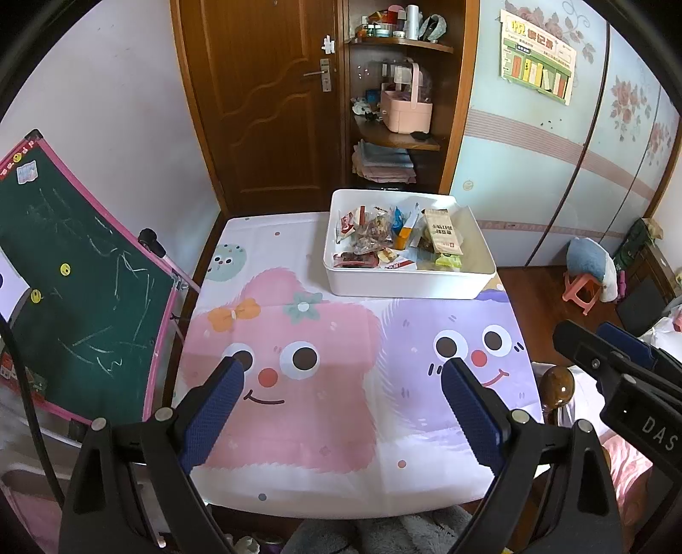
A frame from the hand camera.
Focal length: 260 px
What's the camera depth reading for the point at (524, 417) (centimetres)? Tell me briefly.
The point at (524, 417) is at a depth of 6.4 cm.
Along the viewing direction, how far away is the point at (249, 307) (centimetres)? Tell me briefly.
From the lens, the point at (249, 307) is about 48.5 cm away.
Can you tell how far the point at (282, 94) is from the camera (centimetres)? Tell me briefly.
The point at (282, 94) appears at a camera distance of 107.1 cm.
What's the camera depth reading for the point at (131, 238) (centimetres)? Tell me briefly.
The distance between the lens and the point at (131, 238) is 53.8 cm.
